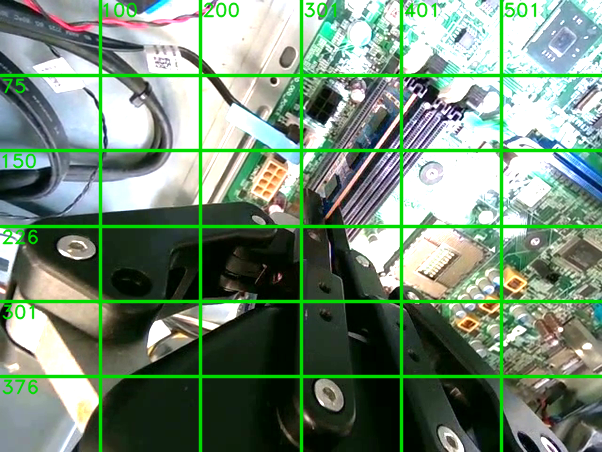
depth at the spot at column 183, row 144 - 7 inches
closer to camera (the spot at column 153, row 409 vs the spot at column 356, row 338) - the spot at column 153, row 409
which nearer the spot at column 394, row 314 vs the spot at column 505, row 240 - the spot at column 394, row 314
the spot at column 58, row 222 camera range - 3 inches
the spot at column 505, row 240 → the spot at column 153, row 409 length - 8 inches
